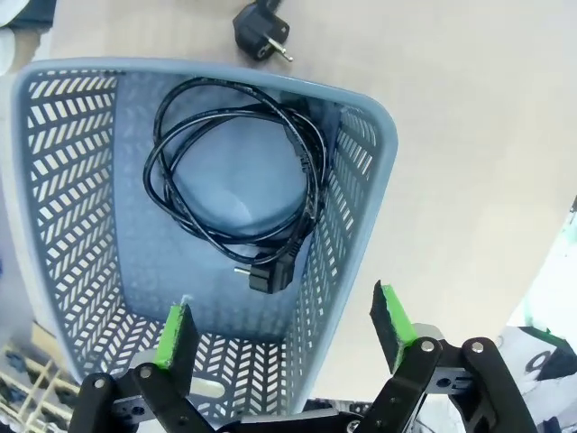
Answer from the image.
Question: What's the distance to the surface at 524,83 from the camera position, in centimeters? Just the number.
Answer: 23.3

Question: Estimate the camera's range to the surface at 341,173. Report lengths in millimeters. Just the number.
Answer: 228

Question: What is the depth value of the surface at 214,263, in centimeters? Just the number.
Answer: 32.9

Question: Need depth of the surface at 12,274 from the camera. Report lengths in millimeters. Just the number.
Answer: 1547

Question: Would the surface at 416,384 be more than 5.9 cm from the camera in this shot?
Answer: yes

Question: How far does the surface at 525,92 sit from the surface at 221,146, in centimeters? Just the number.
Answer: 29.2

